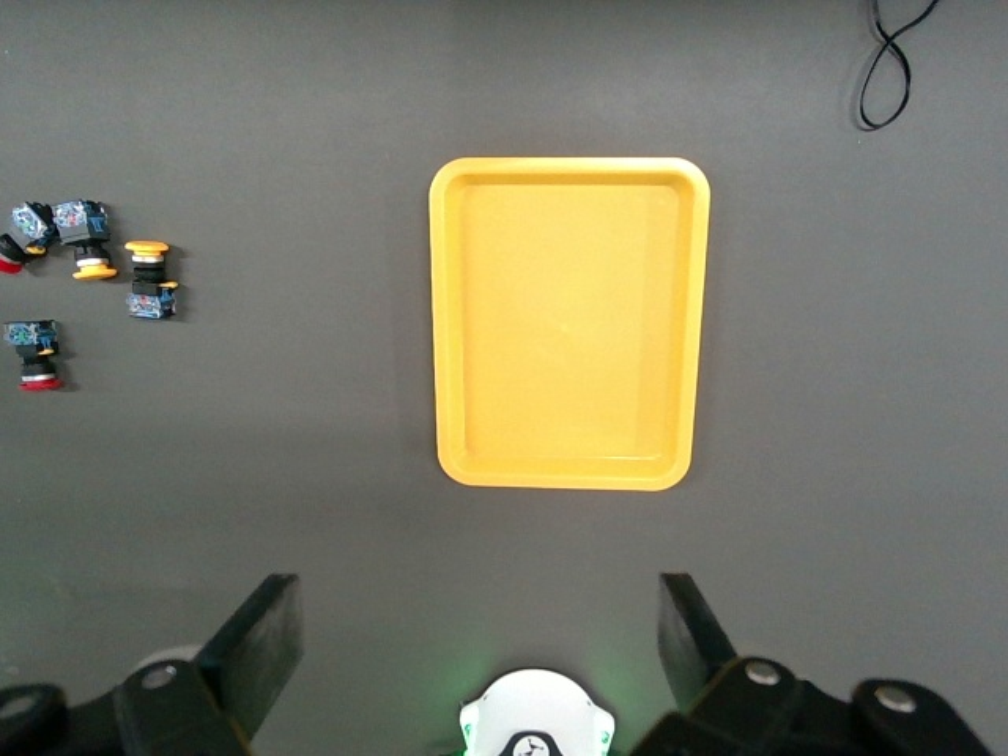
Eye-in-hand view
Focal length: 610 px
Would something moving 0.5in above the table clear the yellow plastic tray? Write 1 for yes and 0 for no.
0
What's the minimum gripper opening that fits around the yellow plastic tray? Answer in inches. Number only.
10.4
